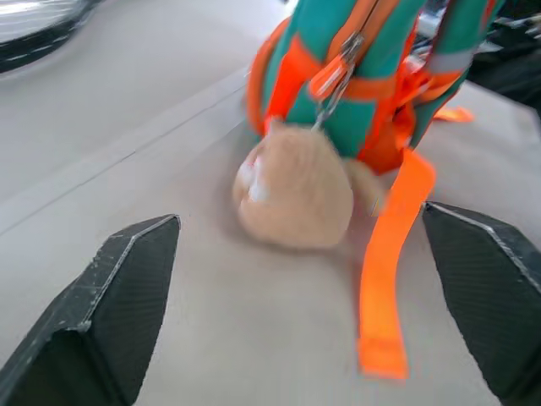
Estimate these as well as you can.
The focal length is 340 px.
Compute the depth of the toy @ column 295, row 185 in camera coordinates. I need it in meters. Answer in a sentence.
The range from the camera to the toy @ column 295, row 185 is 0.184 meters.
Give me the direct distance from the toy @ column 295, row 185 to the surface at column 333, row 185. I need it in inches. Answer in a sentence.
The direct distance between the toy @ column 295, row 185 and the surface at column 333, row 185 works out to 0.9 inches.
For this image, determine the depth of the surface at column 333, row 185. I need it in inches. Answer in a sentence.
The surface at column 333, row 185 sits 7.5 inches from the camera.
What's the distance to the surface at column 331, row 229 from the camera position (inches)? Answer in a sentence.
In this image, the depth of the surface at column 331, row 229 is roughly 7.8 inches.
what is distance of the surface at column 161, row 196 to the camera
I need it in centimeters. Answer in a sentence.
Relative to the camera, the surface at column 161, row 196 sits at a depth of 23.1 centimeters.
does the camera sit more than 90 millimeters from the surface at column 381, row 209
yes
